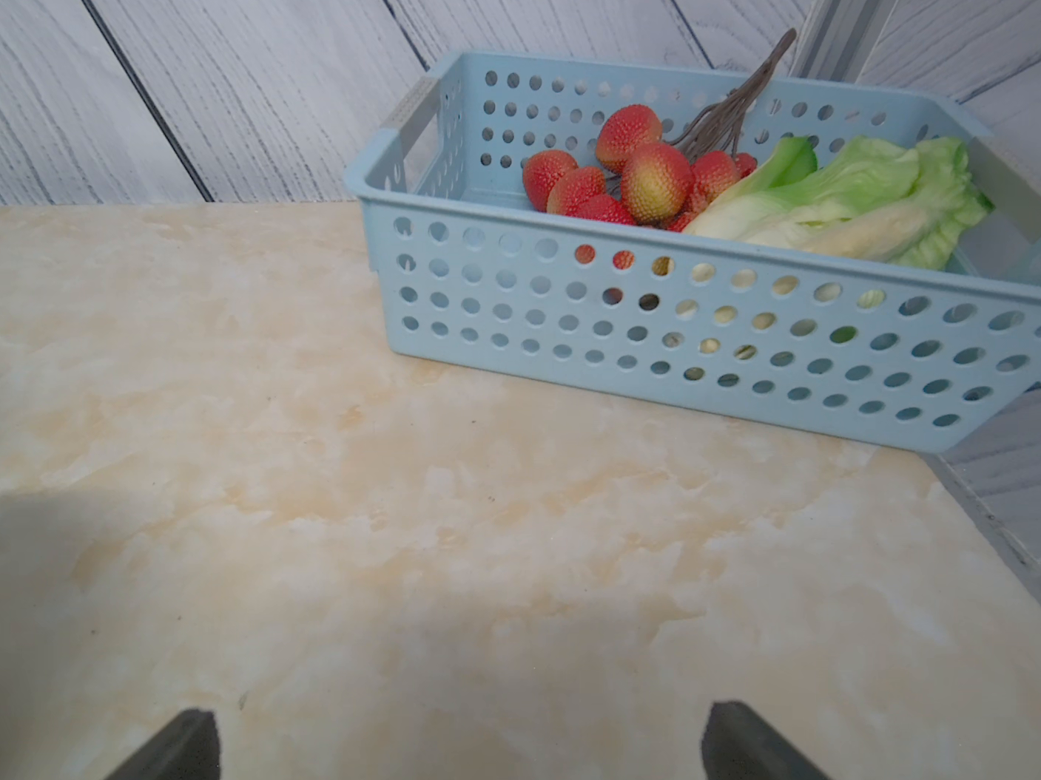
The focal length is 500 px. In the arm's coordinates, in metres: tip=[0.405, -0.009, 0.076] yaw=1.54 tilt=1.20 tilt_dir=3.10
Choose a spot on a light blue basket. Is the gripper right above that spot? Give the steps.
Light blue basket: pixel (749, 329)
Spot straight below the gripper: (453, 772)
Error right in the image ≈ 0.115 m
Error up in the image ≈ 0.130 m
Image right, in the arm's axes = (cos(yaw), sin(yaw)) = (cos(1.54), sin(1.54)) = (0.031, 1.000)
Image up, in the arm's axes = (-sin(yaw), cos(yaw)) = (-1.000, 0.031)
Move = error right × image right + error up × image up = 0.115 × (0.031, 1.000) + 0.130 × (-1.000, 0.031) = (-0.126, 0.119) m
Goal = tip + move = (0.405, -0.009) + (-0.126, 0.119) = (0.279, 0.110) m
Length of the move = √((-0.126)² + 0.119²) = 0.173 m
Lined up (within 0.02 m)? 0.173 ≥ 0.02, so no
